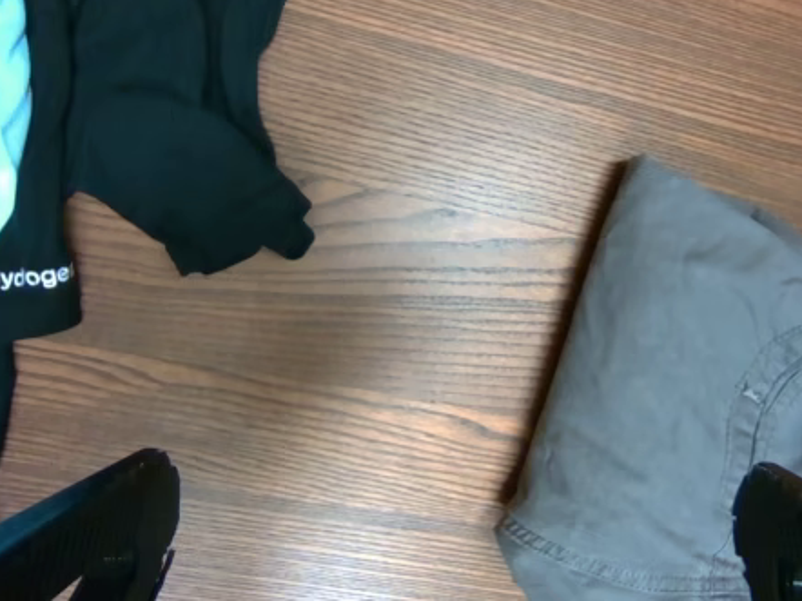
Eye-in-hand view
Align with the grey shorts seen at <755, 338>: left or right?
Right, I think.
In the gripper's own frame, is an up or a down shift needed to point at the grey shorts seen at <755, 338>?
It's down in the gripper's frame.
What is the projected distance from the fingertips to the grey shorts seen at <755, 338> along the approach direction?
I'd say 0.239 meters.
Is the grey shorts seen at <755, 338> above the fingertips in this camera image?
Yes.
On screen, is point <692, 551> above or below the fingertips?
In the picture, point <692, 551> is below the fingertips.
